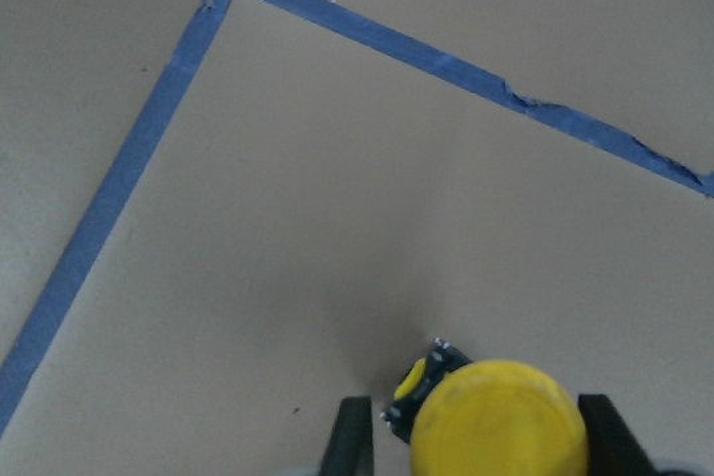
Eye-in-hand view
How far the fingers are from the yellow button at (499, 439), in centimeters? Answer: About 2.3 cm.
